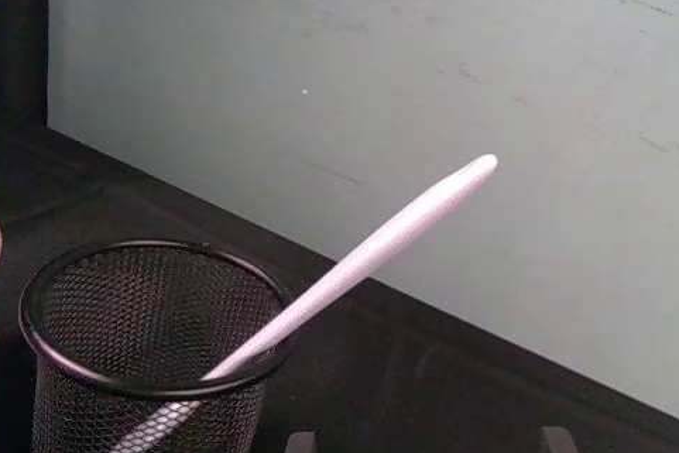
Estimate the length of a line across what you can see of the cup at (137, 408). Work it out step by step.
Real size ≈ 7.5 cm
Endpoints: (33, 418), (262, 397)
Size in pixels = sqrt((262 - 33)^2 + (418 - 397)^2) = 230 px
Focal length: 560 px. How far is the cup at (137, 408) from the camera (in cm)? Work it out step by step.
Depth = focal length * real size / size in pixels = 560 * 7.5 / 230 = 18.3 cm
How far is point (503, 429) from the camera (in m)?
0.34
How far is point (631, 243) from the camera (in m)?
0.68
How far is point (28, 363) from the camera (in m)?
0.28
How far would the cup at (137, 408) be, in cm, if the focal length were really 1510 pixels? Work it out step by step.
Depth = focal length * real size / size in pixels = 1510 * 7.5 / 230 = 49.2 cm
